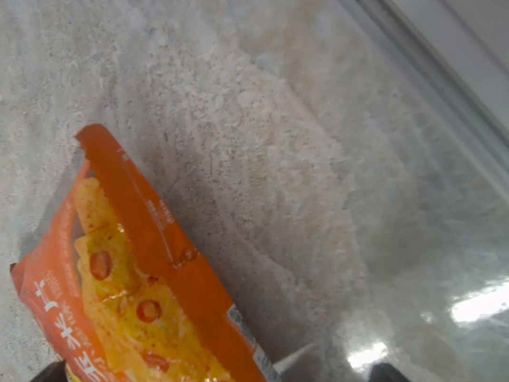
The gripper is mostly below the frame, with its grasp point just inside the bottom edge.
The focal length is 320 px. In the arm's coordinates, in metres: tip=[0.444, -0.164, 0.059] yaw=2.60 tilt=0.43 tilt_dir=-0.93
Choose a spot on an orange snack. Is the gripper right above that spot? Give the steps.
Orange snack: at (153, 318)
Where the gripper would land: (248, 336)
Offset right in the image ≈ -0.031 m
Offset up in the image ≈ 0.006 m
Image right, in the arm's axes = (cos(yaw), sin(yaw)) = (cos(2.60), sin(2.60)) = (-0.857, 0.516)
Image up, in the arm's axes = (-sin(yaw), cos(yaw)) = (-0.516, -0.857)
Move = offset right × image right + offset up × image up = -0.031 × (-0.857, 0.516) + 0.006 × (-0.516, -0.857) = (0.023, -0.021) m
Goal = tip + move = (0.444, -0.164) + (0.023, -0.021) = (0.467, -0.185) m
Distance to move = √(0.023² + (-0.021)²) = 0.031 m
Lined up (within 0.02 m)? 0.031 ≥ 0.02, so no
